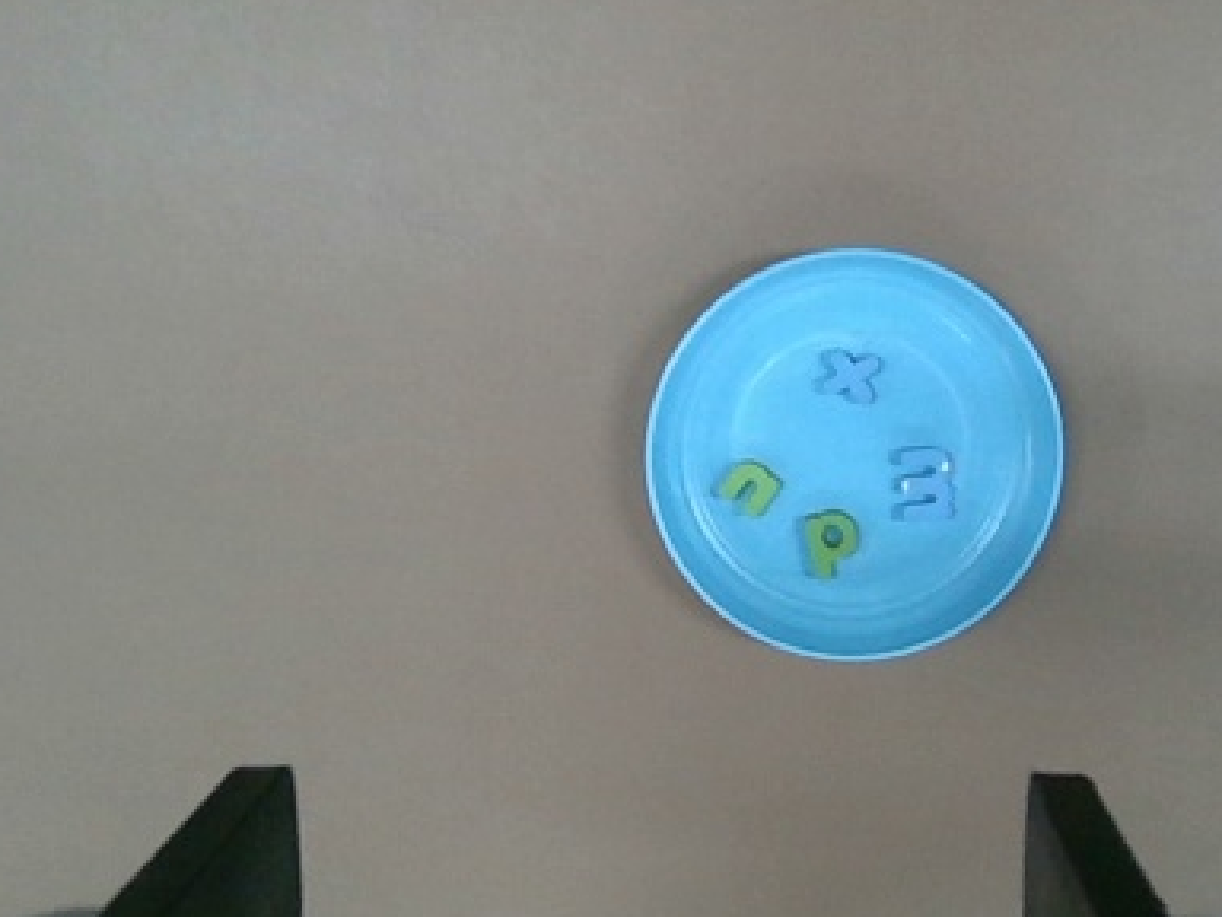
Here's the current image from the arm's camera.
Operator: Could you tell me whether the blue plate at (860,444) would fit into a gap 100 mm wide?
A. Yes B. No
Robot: B
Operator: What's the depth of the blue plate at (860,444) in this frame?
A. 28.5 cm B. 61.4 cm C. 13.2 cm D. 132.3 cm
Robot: B
